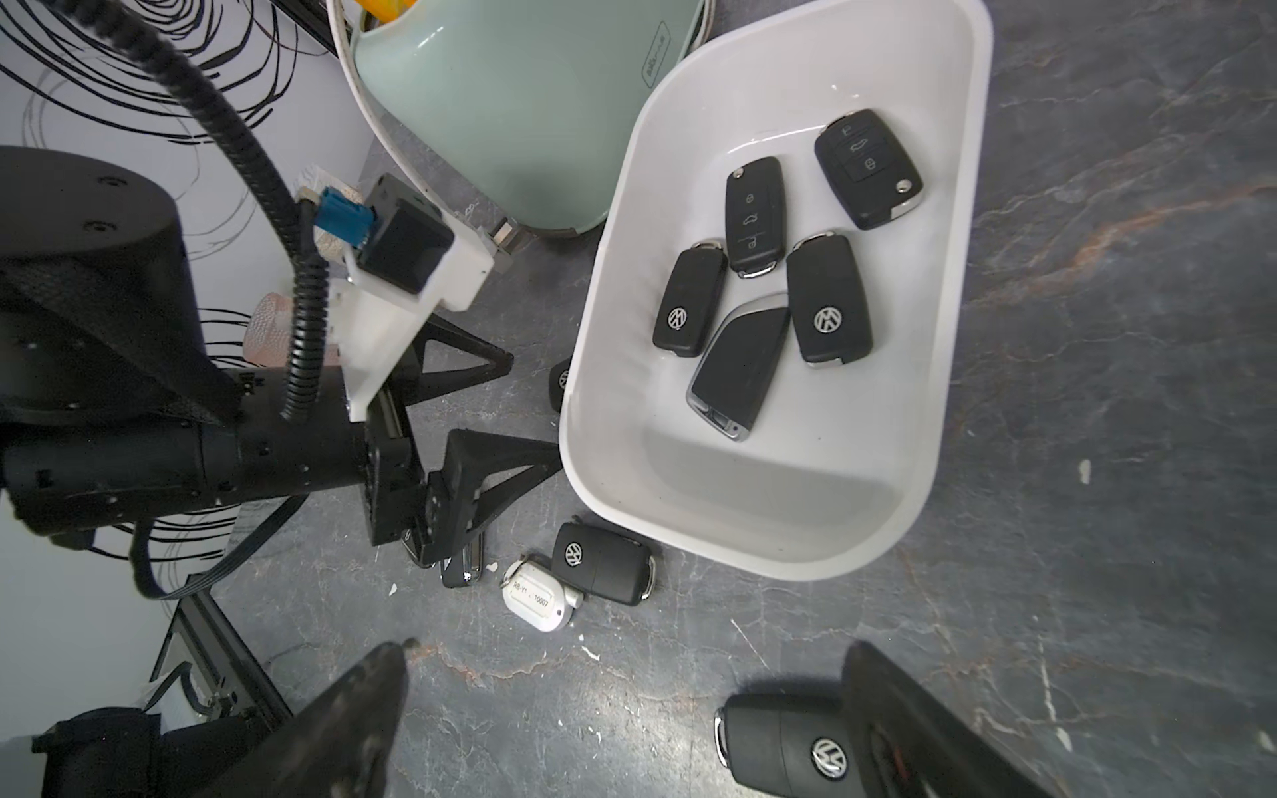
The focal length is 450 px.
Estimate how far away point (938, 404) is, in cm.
14.7
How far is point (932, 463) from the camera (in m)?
0.144
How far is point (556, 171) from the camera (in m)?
0.289
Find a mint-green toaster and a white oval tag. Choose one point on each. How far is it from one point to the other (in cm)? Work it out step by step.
Mint-green toaster: pixel (511, 104), depth ≈ 24.9 cm
White oval tag: pixel (539, 604), depth ≈ 27.6 cm
Difference in the image plane ≈ 27.2 cm
Depth difference = 27.6 - 24.9 = 2.7 cm
Straight-line distance = sqrt(difference in the image plane^2 + depth difference^2) = sqrt(27.2^2 + 2.7^2) = 27.3 cm
